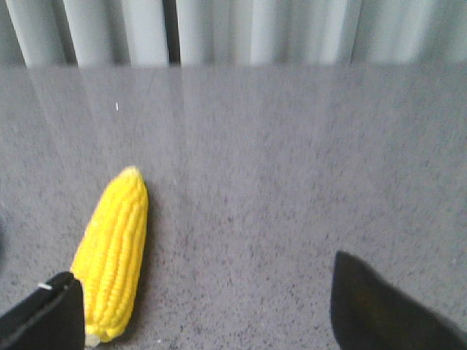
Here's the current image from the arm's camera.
Question: Verify: width of the corn > 0.08 meters?
Answer: No.

Question: distance camera the corn
In meters, please. Number only.
Answer: 0.298

